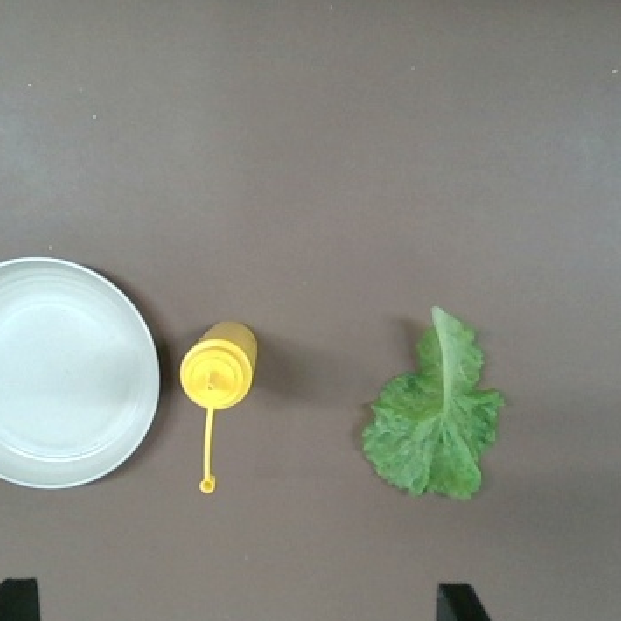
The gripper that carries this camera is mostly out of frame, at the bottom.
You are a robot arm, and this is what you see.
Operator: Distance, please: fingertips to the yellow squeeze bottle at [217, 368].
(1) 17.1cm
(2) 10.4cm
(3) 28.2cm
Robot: (3) 28.2cm
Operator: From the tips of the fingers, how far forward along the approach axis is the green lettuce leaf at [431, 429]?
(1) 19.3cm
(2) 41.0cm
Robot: (2) 41.0cm
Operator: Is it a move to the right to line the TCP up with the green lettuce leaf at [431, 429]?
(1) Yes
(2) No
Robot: (1) Yes
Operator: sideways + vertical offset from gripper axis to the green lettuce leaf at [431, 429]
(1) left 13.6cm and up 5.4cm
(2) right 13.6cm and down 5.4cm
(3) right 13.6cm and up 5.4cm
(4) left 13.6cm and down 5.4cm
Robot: (2) right 13.6cm and down 5.4cm
